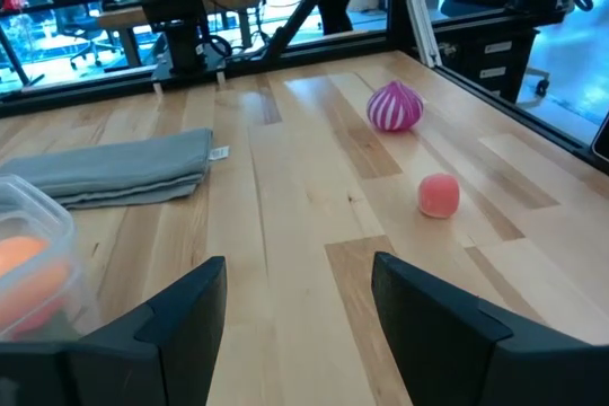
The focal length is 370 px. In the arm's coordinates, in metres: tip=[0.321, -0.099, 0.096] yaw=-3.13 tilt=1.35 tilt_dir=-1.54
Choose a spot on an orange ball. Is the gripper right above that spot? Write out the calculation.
Orange ball: at (438, 195)
Where the gripper would land: below the image
Gap right in the image ≈ 0.110 m
Gap up in the image ≈ 0.146 m
Image right, in the arm's axes = (cos(yaw), sin(yaw)) = (cos(-3.13), sin(-3.13)) = (-1.000, -0.012)
Image up, in the arm's axes = (-sin(yaw), cos(yaw)) = (0.012, -1.000)
Move = gap right * image right + gap up * image up = 0.110 * (-1.000, -0.012) + 0.146 * (0.012, -1.000) = (-0.108, -0.147) m
New position = tip + move = (0.321, -0.099) + (-0.108, -0.147) = (0.213, -0.246) m
Distance to move = sqrt((-0.108)^2 + (-0.147)^2) = 0.182 m
Lined up (within 0.02 m)? 0.182 >= 0.02, so no
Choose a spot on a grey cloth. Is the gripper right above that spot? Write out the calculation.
Grey cloth: at (150, 170)
Where the gripper would land: below the image
Gap right in the image ≈ -0.133 m
Gap up in the image ≈ 0.250 m
Image right, in the arm's axes = (cos(yaw), sin(yaw)) = (cos(-3.13), sin(-3.13)) = (-1.000, -0.012)
Image up, in the arm's axes = (-sin(yaw), cos(yaw)) = (0.012, -1.000)
Move = gap right * image right + gap up * image up = -0.133 * (-1.000, -0.012) + 0.250 * (0.012, -1.000) = (0.136, -0.248) m
New position = tip + move = (0.321, -0.099) + (0.136, -0.248) = (0.457, -0.347) m
Distance to move = sqrt(0.136^2 + (-0.248)^2) = 0.283 m
Lined up (within 0.02 m)? 0.283 >= 0.02, so no
